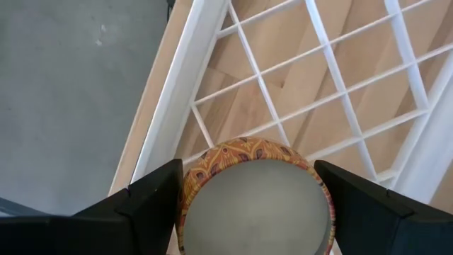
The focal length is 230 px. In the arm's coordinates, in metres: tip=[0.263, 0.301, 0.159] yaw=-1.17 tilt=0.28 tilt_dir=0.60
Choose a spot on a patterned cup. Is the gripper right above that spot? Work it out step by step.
Patterned cup: at (256, 198)
Going straight down, the gripper lands at: (249, 169)
Offset right in the picture ~ 0.001 m
Offset up in the picture ~ -0.002 m
Picture right, in the arm's axes = (cos(yaw), sin(yaw)) = (cos(-1.17), sin(-1.17)) = (0.390, -0.921)
Picture up, in the arm's axes = (-sin(yaw), cos(yaw)) = (0.921, 0.390)
Move = offset right * picture right + offset up * picture up = 0.001 * (0.390, -0.921) + (-0.002) * (0.921, 0.390) = (-0.001, -0.002) m
New position = tip + move = (0.263, 0.301) + (-0.001, -0.002) = (0.262, 0.299) m
Length of the move = sqrt((-0.001)**2 + (-0.002)**2) = 0.002 m
Lined up (within 0.02 m)? 0.002 < 0.02, so yes
